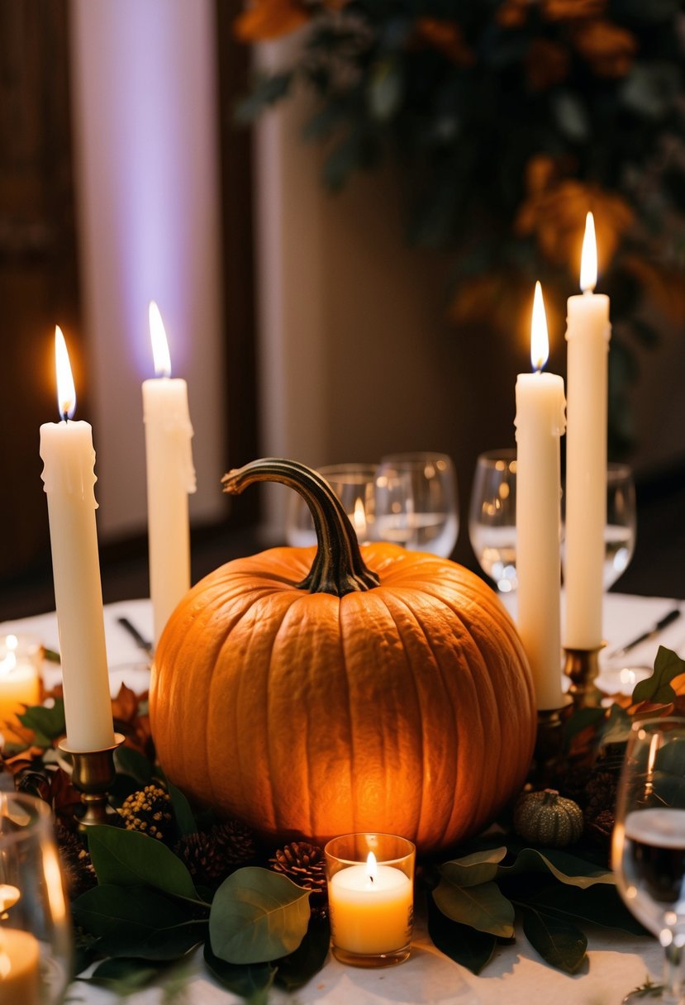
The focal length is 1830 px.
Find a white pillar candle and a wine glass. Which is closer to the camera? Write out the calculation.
White pillar candle: pixel (586, 454), depth: about 107.5 cm
Wine glass: pixel (495, 516), depth: about 136.3 cm
Compare the depths: 107.5 < 136.3
Closer to the camera: white pillar candle
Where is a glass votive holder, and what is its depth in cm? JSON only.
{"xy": [371, 897], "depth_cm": 88.3}
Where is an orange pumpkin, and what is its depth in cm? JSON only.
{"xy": [343, 688], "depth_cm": 95.2}
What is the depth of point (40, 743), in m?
1.085
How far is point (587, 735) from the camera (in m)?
1.051
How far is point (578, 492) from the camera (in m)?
1.084
